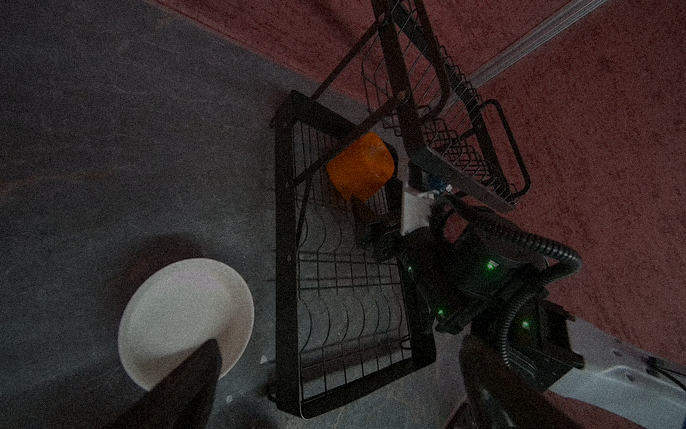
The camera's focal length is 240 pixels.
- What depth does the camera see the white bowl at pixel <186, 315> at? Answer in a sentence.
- Its depth is about 26.1 cm.
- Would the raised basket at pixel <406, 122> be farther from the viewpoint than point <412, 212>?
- no
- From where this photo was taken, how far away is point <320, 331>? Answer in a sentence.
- Its depth is about 36.3 cm.
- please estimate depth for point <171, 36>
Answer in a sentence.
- I'd estimate 34.8 cm.
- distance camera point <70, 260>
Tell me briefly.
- 21.8 cm, roughly.
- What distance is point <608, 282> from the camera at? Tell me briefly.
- Around 53.8 cm.
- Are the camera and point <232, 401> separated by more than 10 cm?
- yes
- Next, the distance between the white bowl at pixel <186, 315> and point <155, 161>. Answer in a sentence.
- That's roughly 17.2 cm.
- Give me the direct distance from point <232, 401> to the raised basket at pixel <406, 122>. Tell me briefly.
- Somewhere around 32.6 cm.
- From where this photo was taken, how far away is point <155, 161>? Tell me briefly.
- Looks like 28.6 cm.
